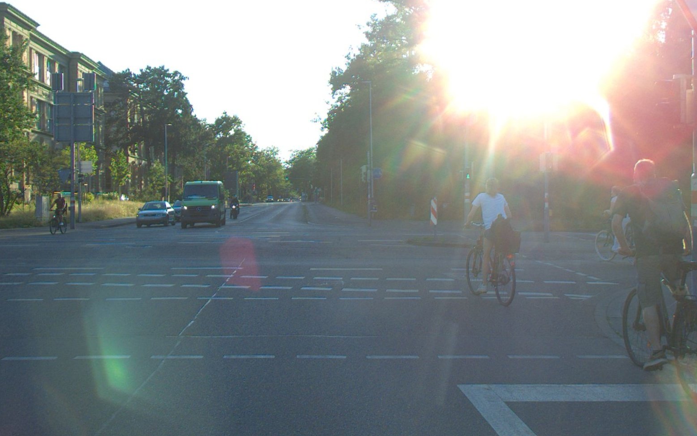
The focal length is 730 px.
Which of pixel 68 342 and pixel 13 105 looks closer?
pixel 68 342

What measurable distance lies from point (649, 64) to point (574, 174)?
11.7m

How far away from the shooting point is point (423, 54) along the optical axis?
49128 mm

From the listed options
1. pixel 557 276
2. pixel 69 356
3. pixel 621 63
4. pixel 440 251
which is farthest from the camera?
pixel 621 63

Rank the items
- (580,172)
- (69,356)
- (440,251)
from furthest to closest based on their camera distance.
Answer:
1. (580,172)
2. (440,251)
3. (69,356)

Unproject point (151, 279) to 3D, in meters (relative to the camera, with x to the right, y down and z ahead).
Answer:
(-3.70, 1.10, 13.53)

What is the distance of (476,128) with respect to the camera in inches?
1659

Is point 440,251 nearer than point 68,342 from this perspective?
No

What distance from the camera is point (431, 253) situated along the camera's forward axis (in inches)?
757

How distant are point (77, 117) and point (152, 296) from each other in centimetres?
3095

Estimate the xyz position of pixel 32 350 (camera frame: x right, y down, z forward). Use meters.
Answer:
(-3.19, 1.27, 7.29)

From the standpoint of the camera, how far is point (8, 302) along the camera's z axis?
417 inches

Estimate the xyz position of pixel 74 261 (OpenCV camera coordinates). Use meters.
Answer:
(-6.62, 1.00, 17.41)

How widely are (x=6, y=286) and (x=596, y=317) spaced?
382 inches

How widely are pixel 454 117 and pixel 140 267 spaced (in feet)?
95.1

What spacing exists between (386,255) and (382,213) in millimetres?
28344

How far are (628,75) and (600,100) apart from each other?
221 inches

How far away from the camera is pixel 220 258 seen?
17967 mm

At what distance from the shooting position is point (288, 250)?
20.1 m

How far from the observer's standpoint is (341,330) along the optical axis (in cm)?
842

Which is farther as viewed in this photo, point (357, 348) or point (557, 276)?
point (557, 276)

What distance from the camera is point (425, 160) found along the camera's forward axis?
1749 inches

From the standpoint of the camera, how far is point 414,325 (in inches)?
346
